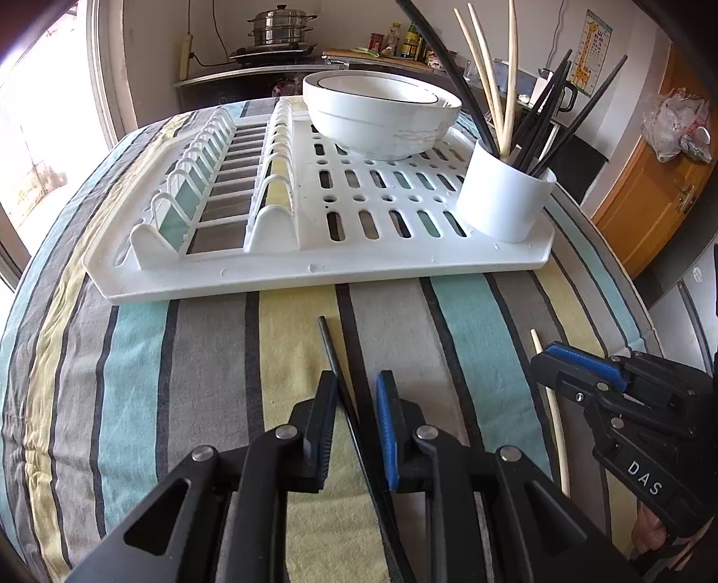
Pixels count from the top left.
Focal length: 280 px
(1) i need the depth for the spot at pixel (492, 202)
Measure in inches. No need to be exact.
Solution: Maybe 7 inches.
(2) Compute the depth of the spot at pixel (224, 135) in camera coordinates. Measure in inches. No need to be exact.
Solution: Approximately 10 inches.
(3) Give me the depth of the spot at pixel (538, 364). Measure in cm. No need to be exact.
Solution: Around 13 centimetres.
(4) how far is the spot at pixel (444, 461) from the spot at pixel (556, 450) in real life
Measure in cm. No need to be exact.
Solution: Just about 11 centimetres.
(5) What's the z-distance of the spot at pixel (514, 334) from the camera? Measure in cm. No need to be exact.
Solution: It's about 15 centimetres away.
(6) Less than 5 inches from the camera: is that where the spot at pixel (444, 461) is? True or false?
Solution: true
